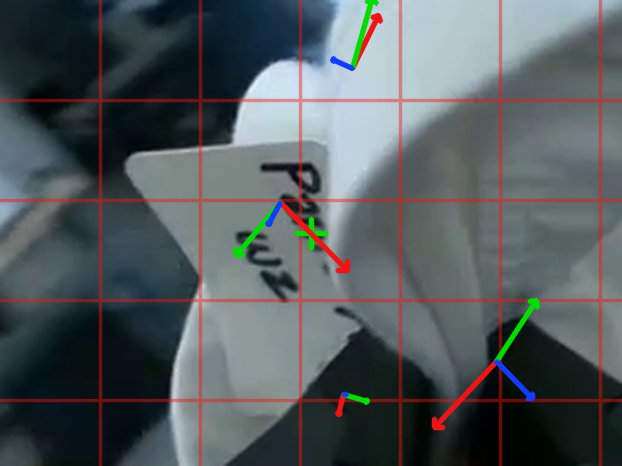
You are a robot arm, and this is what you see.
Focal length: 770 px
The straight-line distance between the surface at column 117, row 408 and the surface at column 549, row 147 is 2.9 m.
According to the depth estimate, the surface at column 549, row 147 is 0.1 m from the camera.
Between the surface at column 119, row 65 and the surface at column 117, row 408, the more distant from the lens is the surface at column 119, row 65.
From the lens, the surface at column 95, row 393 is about 2.8 m away.
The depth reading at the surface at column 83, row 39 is 3.5 m.
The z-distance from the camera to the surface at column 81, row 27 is 3.5 m.
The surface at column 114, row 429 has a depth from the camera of 2.8 m.
